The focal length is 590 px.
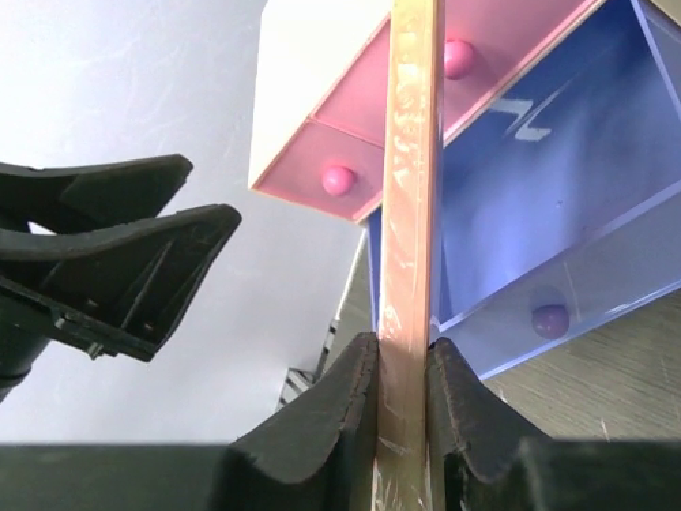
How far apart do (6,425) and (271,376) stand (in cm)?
31.4

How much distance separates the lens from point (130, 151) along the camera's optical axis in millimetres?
712

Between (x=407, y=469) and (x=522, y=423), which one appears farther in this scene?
(x=407, y=469)

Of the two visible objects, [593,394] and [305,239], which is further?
[305,239]

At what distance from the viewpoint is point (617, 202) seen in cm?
31.5

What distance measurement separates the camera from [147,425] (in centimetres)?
78.0

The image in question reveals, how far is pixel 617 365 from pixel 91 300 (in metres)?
0.321

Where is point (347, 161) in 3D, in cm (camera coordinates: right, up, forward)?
(0.6, 5.6, 36.1)

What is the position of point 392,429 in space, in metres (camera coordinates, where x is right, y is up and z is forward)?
(0.012, -0.039, 0.128)

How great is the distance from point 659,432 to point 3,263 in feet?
1.181

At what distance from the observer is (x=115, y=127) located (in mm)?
701

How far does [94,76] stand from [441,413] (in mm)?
689

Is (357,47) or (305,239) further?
(305,239)

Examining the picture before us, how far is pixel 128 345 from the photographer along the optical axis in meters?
0.287

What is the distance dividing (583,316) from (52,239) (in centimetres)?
25.2

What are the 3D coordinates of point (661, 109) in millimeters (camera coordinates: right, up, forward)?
(174, 79, 302)

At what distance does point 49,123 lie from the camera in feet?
2.212

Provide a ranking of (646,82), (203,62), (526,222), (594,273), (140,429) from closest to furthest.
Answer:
(594,273) → (646,82) → (526,222) → (203,62) → (140,429)

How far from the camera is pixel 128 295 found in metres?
0.291

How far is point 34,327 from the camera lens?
0.283 m

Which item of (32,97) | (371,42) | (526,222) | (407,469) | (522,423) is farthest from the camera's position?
(32,97)

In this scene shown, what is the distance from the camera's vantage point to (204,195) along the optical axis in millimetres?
756

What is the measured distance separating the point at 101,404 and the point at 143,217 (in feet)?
1.525
